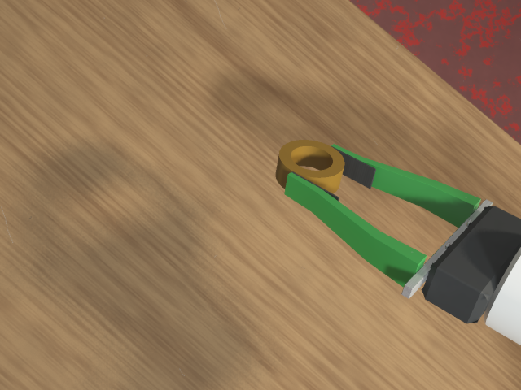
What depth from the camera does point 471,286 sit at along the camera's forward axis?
0.419m

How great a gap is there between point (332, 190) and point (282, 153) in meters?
0.046

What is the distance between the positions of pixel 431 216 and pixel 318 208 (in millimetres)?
279

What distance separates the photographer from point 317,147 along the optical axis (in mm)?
530

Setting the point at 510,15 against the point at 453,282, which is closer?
the point at 453,282

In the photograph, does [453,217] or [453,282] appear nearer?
[453,282]

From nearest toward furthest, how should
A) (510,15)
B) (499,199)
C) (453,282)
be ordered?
(453,282)
(499,199)
(510,15)

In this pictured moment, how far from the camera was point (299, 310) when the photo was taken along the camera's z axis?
68.1 cm

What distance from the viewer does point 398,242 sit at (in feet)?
1.471

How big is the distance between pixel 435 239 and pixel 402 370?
0.462 ft

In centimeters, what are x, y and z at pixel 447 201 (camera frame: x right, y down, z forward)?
(13.6, 0.4, 50.3)

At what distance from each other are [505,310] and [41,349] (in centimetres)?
41.5

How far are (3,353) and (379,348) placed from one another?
1.169ft

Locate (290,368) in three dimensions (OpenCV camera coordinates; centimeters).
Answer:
(2.9, 16.8, 66.6)

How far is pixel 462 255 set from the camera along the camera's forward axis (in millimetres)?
441

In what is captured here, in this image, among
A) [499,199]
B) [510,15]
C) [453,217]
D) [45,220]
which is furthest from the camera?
[510,15]

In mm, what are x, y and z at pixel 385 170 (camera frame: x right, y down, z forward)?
(94, -19, 518)

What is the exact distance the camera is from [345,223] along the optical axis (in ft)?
1.538

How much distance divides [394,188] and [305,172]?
73 millimetres

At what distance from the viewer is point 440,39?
5.961 feet

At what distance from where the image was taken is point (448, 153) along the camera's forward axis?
0.749 m

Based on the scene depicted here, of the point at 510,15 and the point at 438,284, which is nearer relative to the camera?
the point at 438,284

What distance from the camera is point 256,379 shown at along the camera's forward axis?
0.658 m
